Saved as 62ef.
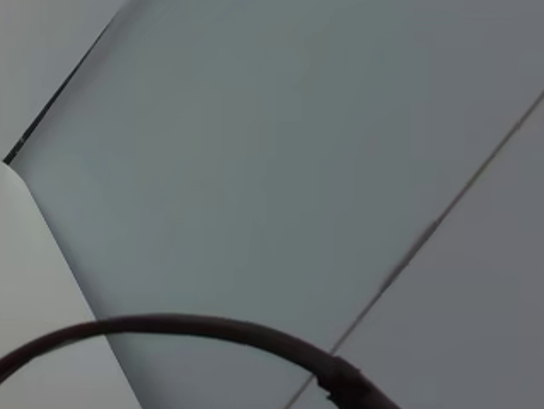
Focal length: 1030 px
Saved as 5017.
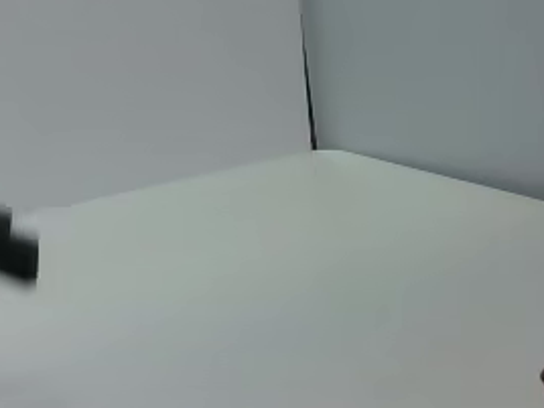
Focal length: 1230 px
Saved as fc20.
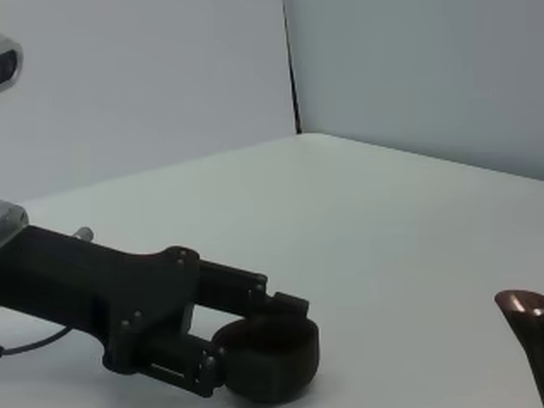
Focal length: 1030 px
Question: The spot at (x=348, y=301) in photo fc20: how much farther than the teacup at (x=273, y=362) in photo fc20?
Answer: The spot at (x=348, y=301) in photo fc20 is 12.5 centimetres farther back.

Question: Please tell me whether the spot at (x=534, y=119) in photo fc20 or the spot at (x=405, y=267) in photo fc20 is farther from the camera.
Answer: The spot at (x=534, y=119) in photo fc20 lies farther out.

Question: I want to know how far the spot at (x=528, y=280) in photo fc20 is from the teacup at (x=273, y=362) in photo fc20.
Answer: Estimated: 19.7 centimetres.

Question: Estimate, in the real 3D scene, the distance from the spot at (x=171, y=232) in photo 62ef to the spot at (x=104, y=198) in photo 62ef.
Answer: roughly 8.7 centimetres

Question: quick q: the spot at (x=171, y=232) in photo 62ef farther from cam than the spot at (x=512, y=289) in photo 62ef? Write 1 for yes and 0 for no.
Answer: 1

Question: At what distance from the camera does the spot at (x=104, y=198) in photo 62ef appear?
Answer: About 75.4 centimetres.

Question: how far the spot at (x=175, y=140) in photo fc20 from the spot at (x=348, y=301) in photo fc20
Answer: Straight line: 42.0 centimetres.

